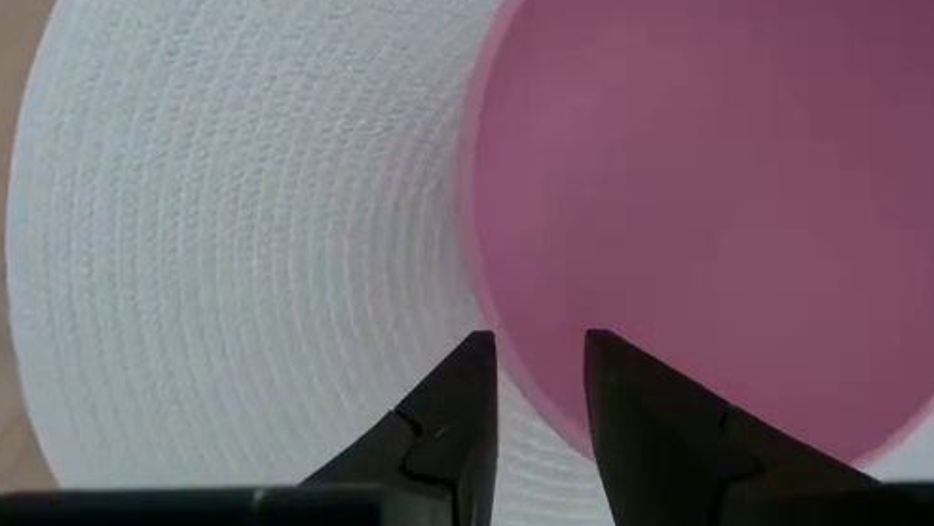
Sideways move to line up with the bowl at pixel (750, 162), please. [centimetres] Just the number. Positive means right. +7.0
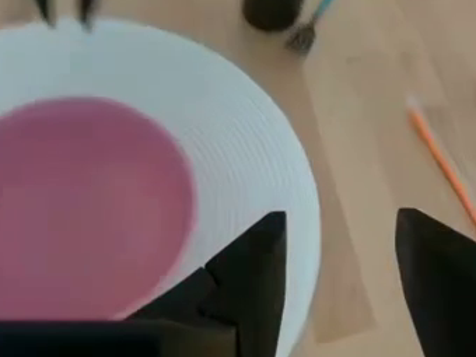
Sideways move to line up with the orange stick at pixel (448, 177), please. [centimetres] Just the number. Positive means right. +12.8
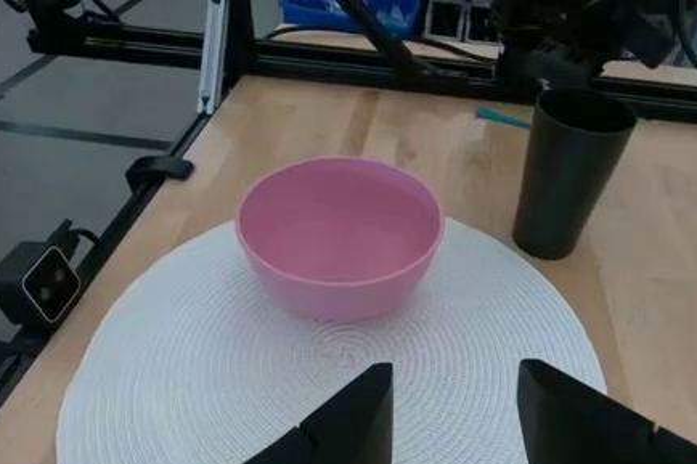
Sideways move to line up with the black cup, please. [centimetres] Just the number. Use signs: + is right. +12.1
